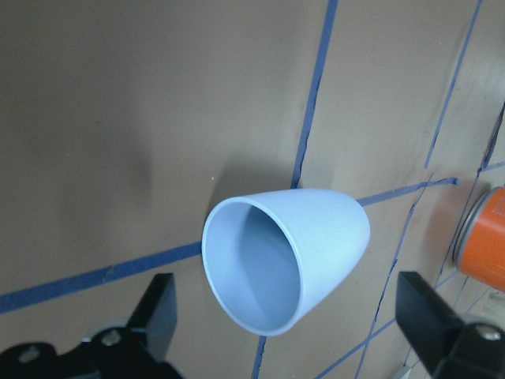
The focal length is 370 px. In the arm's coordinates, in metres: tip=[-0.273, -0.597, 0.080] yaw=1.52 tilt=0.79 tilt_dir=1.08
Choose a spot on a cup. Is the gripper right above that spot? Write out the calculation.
Cup: pixel (284, 264)
Spot straight below the gripper: (178, 199)
Gap right in the image ≈ 0.068 m
Gap up in the image ≈ -0.075 m
Image right, in the arm's axes = (cos(yaw), sin(yaw)) = (cos(1.52), sin(1.52)) = (0.051, 0.999)
Image up, in the arm's axes = (-sin(yaw), cos(yaw)) = (-0.999, 0.051)
Move = gap right × image right + gap up × image up = 0.068 × (0.051, 0.999) + (-0.075) × (-0.999, 0.051) = (0.078, 0.064) m
Goal = tip + move = (-0.273, -0.597) + (0.078, 0.064) = (-0.195, -0.533) m
Length of the move = √(0.078² + 0.064²) = 0.101 m
Lined up (within 0.02 m)? 0.101 ≥ 0.02, so no
